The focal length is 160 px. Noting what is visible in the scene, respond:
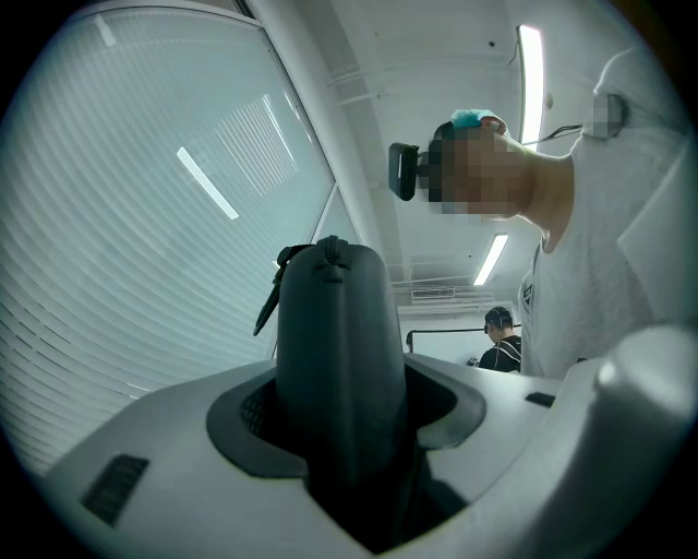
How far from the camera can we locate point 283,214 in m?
0.57

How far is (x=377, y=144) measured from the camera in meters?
1.53

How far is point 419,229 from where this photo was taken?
2429 millimetres

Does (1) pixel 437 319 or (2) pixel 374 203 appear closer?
(2) pixel 374 203

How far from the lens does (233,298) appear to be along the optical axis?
384mm

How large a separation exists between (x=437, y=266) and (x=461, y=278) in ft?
1.99

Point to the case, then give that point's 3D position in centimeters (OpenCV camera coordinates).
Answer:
[332, 361], at (-0.7, 3.6, 6.5)

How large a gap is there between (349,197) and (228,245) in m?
1.15

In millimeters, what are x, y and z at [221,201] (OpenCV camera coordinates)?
(-334, -198, 345)

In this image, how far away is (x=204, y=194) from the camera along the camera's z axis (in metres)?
0.30

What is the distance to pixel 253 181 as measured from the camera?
0.44 m

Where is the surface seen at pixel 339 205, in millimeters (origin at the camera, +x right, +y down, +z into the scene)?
(-66, -495, 1088)

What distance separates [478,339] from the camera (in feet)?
3.94

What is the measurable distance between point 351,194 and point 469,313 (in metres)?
3.55

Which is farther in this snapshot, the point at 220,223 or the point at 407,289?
the point at 407,289

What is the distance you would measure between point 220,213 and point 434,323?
154.54 inches

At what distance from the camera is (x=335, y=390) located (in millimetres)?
62
